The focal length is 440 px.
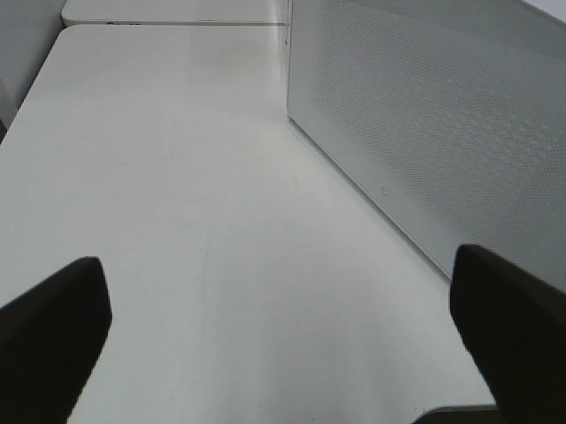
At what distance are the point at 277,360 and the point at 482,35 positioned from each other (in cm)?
27.5

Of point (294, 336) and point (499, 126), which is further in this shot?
point (294, 336)

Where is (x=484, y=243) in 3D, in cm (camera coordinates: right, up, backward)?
(15.6, -3.9, -33.8)

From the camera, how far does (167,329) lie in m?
0.362

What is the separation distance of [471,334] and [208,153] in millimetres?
413

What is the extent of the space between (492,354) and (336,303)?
28.2 cm

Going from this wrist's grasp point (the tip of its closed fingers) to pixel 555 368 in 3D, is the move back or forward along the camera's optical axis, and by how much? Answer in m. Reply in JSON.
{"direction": "back", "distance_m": 0.037}

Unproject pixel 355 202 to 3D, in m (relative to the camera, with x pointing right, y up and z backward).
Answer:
(0.078, -0.010, -0.456)

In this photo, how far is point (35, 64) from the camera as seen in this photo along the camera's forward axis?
0.605 metres

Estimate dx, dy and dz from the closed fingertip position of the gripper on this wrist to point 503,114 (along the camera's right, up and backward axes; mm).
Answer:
(142, 82, -161)

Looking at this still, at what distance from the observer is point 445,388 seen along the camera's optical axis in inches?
13.38

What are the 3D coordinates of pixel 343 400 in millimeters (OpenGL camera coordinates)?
(47, -157, -331)

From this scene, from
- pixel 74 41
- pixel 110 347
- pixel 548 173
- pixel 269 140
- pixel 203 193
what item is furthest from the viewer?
pixel 74 41

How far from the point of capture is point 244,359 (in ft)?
1.143

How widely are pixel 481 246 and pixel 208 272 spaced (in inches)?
9.10

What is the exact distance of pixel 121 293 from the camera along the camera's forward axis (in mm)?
382

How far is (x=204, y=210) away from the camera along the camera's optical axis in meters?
0.444

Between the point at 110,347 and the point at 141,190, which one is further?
the point at 141,190

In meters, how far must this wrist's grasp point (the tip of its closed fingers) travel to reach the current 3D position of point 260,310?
0.265

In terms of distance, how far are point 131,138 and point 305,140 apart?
0.667ft

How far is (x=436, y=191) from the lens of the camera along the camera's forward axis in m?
0.362

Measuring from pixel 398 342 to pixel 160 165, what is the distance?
30.2cm

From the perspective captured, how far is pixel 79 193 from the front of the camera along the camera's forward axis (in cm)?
45.3

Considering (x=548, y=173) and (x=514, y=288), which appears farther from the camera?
(x=548, y=173)

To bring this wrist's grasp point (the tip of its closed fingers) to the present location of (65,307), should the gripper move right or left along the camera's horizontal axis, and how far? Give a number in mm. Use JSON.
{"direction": "left", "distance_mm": 47}

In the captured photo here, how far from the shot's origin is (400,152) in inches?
15.03

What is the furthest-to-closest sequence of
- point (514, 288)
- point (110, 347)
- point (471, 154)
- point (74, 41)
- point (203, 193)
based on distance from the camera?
point (74, 41) → point (203, 193) → point (110, 347) → point (471, 154) → point (514, 288)
